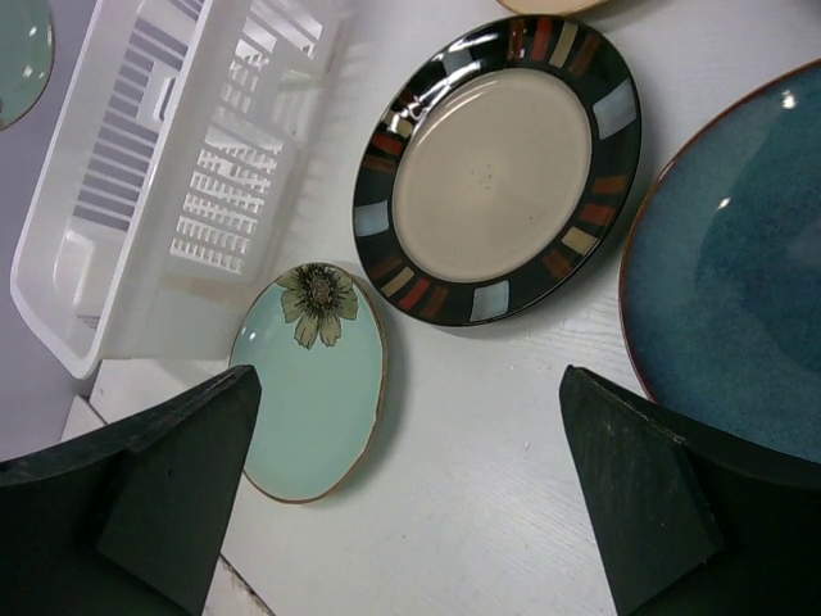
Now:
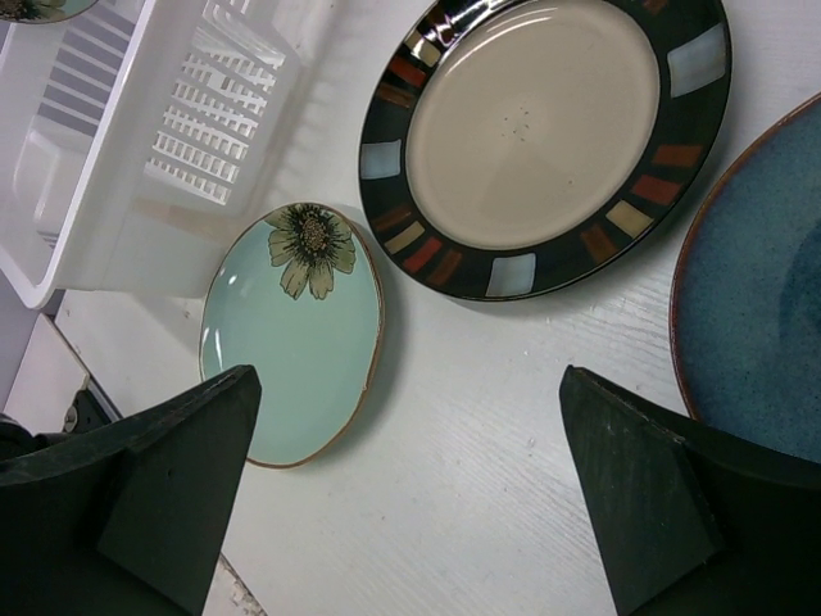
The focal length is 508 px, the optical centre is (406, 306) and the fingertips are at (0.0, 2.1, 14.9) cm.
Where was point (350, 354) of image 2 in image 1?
[360, 391]
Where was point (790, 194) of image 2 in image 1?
[702, 204]
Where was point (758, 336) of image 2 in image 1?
[696, 323]
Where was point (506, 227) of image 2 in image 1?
[482, 262]
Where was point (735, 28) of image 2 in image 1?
[639, 82]
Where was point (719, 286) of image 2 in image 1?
[657, 285]
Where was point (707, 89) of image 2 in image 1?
[626, 130]
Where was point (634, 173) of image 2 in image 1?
[579, 204]
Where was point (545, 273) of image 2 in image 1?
[518, 295]
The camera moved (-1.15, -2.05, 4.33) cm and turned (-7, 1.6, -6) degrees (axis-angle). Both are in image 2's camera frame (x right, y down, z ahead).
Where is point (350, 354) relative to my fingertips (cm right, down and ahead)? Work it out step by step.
Match in image 1: (360, 391)
Lens distortion: small
With the camera's turn undone = (360, 391) rotated by (7, -1.6, 6) degrees = (341, 323)
Disparity in y = 323 − 354 = -31 px
Pixels from centre = 323 − 306 = 17 px
Depth = (focal length × move down − pixels from centre × move ahead) ÷ disparity = (508 × (-2.05) − 17 × 4.33) ÷ (-31) = (-1041.4 − 73.61) ÷ (-31) = -1115.01 ÷ (-31) = 36.0 cm
Right of the camera = (x − centre x) × depth ÷ focal length = (350 − 406) × 36.0 ÷ 508 = -4.0 cm
Down from the camera = (y − centre y) × depth ÷ focal length = (354 − 306) × 36.0 ÷ 508 = 3.4 cm
Offset = (right, down, depth) − fingertips = (-4.0, 3.4, 36.0) − (0.0, 2.1, 14.9) = (-4.0, 1.3, 21.1) cm
Is that point where the fingertips would close? no
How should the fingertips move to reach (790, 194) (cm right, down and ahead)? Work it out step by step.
Match in image 1: (702, 204)
Lens distortion: small
With the camera's turn undone = (702, 204) rotated by (7, -1.6, 6) degrees = (704, 172)
Disparity in x = 704 − 790 = -86 px
Pixels from centre = 704 − 406 = 298 px
Depth = (focal length × move right − pixels from centre × move ahead) ÷ disparity = (508 × (-1.15) − 298 × 4.33) ÷ (-86) = (-584.2 − 1290.34) ÷ (-86) = -1874.54 ÷ (-86) = 21.8 cm
Right of the camera ≈ 16.8 cm
Down from the camera ≈ -4.9 cm
Offset = (right, down, depth) − fingertips = (16.8, -4.9, 21.8) − (0.0, 2.1, 14.9) = (16.8, -7.0, 6.9) cm
Is that point where the fingertips would close? no
